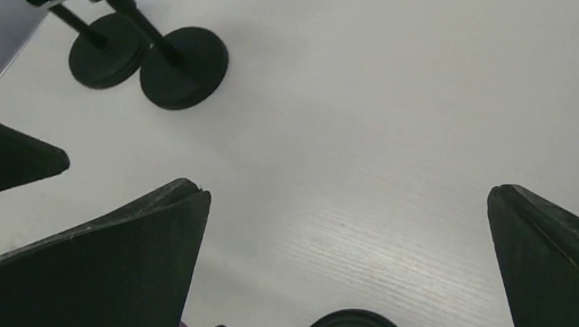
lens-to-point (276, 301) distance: 0.466 meters.
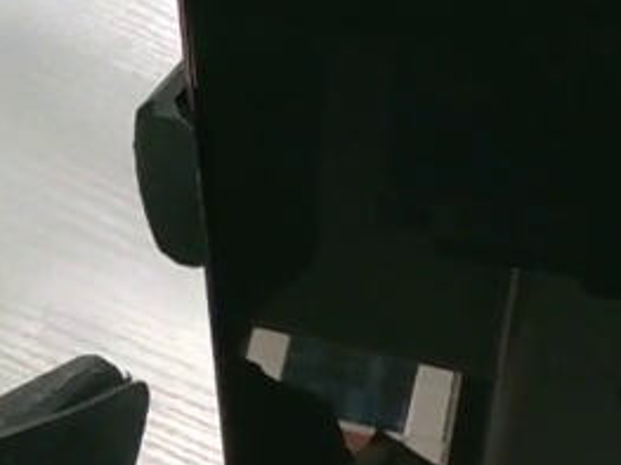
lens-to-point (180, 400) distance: 0.355 meters.
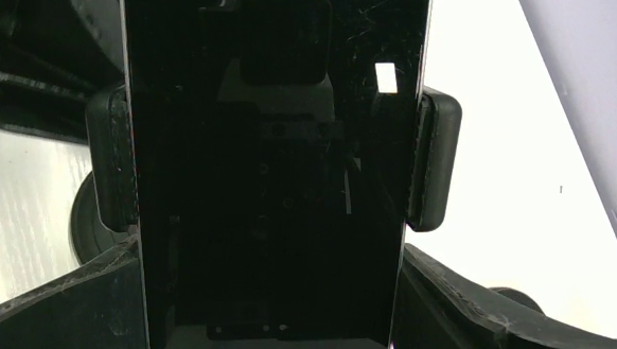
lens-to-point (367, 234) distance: 0.116 meters.
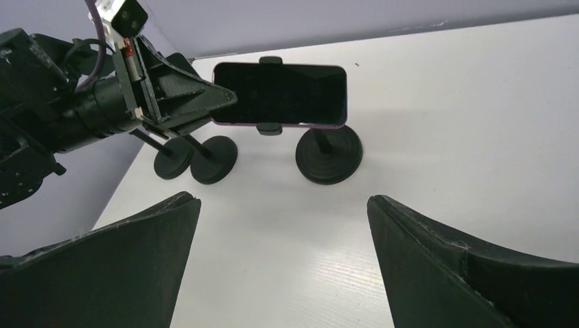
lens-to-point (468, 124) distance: 0.428 meters.
